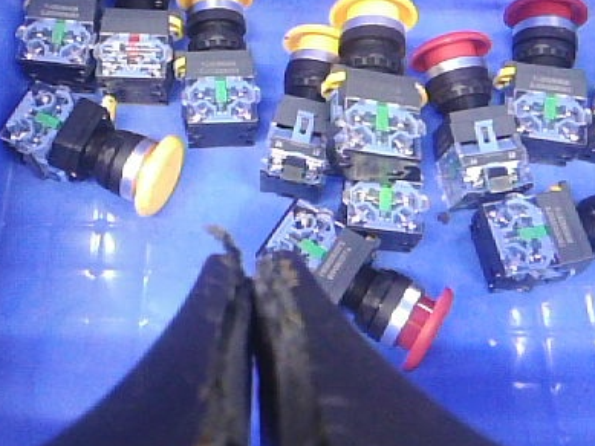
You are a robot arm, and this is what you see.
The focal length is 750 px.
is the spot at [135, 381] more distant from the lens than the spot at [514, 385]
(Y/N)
N
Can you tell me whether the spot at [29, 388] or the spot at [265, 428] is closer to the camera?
spot at [265, 428]
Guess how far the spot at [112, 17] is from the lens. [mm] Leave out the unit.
344
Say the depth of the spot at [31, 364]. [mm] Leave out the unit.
328
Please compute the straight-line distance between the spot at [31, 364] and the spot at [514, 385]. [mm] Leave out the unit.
206
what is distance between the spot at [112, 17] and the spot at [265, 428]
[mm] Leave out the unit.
281
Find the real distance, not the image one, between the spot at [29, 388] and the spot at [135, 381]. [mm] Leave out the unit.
270
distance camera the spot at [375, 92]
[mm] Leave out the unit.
310
